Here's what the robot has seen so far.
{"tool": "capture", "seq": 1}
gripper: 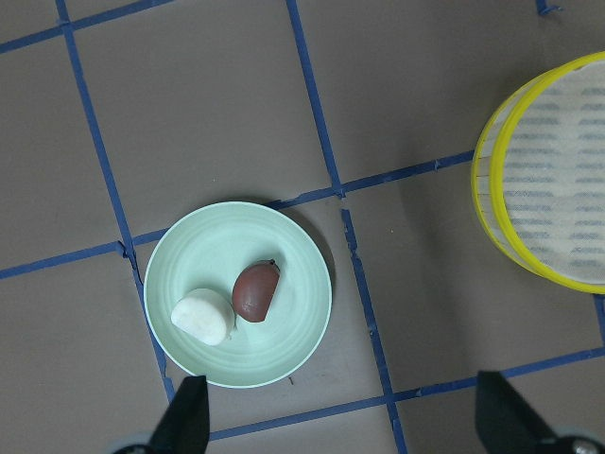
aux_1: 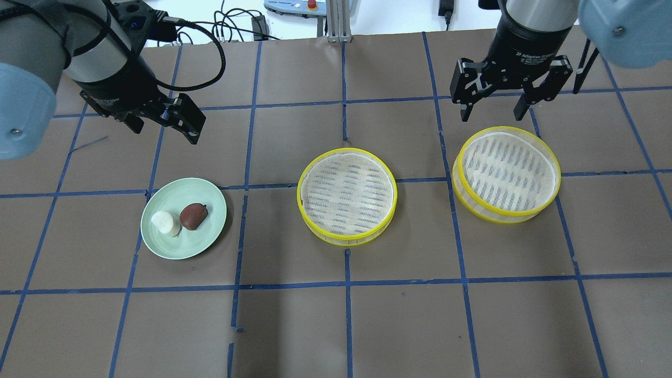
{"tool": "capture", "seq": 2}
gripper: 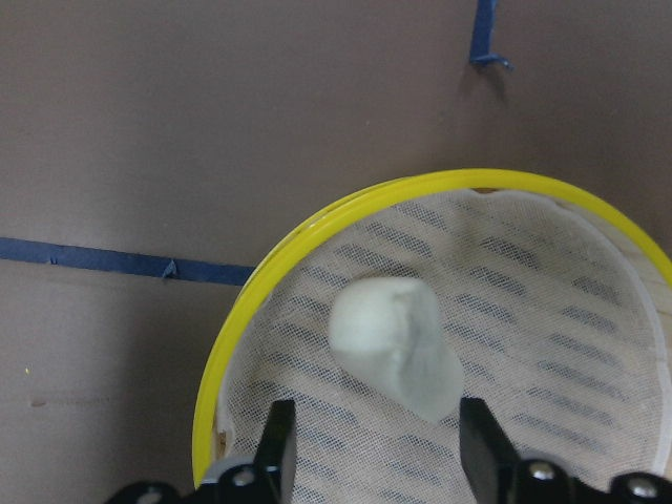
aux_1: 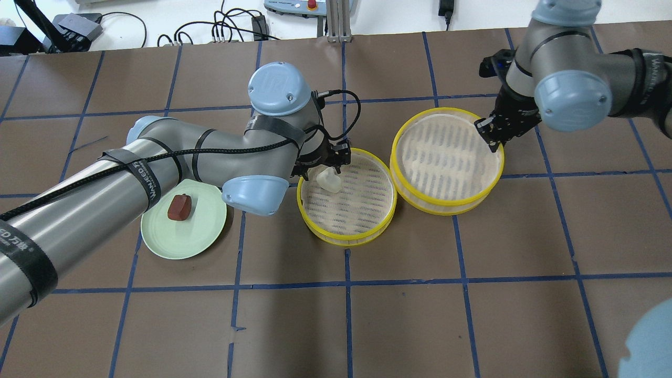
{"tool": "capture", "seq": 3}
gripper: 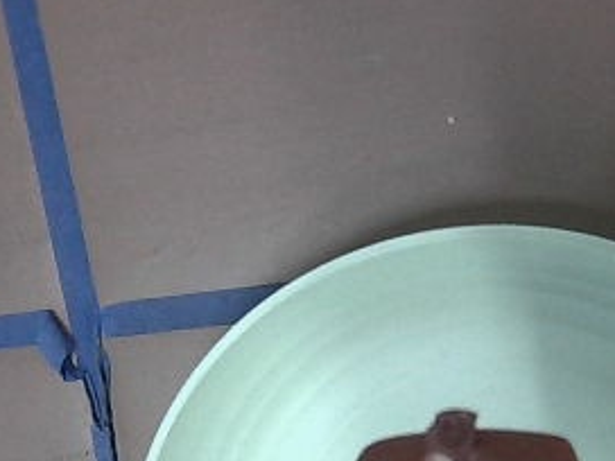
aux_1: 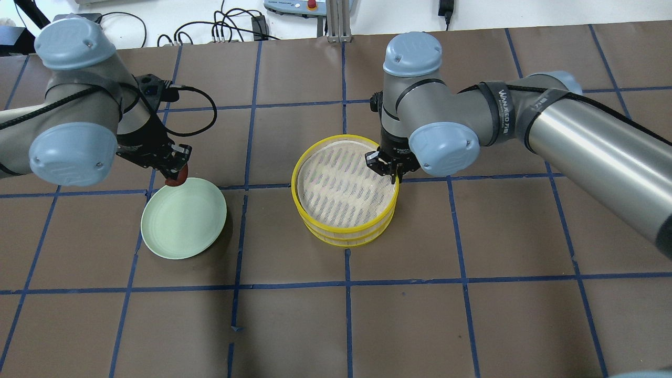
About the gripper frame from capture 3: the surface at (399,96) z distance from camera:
282 mm
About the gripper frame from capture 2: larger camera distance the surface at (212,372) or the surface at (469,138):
the surface at (469,138)
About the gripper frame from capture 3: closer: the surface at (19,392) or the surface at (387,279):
the surface at (387,279)
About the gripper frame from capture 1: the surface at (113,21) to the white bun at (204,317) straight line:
335 mm
